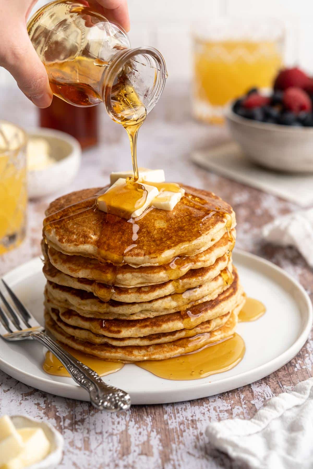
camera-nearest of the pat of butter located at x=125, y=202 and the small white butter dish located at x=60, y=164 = the pat of butter
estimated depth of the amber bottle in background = 66.0 centimetres
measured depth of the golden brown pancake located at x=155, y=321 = 42.5 centimetres
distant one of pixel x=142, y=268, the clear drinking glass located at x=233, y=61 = the clear drinking glass located at x=233, y=61
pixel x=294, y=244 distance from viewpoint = 52.1 centimetres
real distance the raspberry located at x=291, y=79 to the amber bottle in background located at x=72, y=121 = 18.1 centimetres
